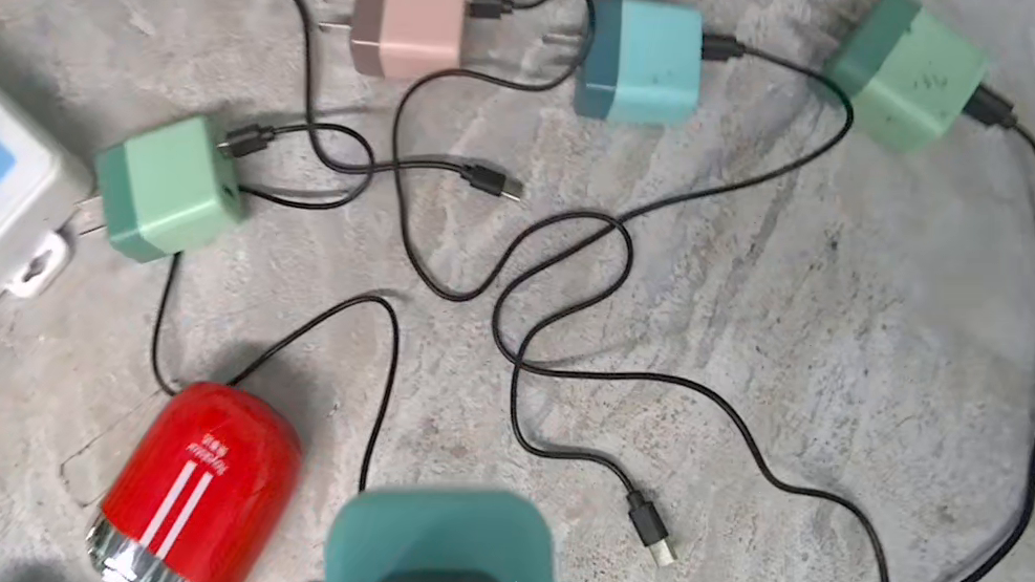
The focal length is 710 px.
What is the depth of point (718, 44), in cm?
28.5
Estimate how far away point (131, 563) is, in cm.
22.8
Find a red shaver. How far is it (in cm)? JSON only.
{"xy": [197, 501], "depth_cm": 23.3}
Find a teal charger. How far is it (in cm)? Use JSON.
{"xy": [645, 60], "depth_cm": 27.3}
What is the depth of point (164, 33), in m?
0.315
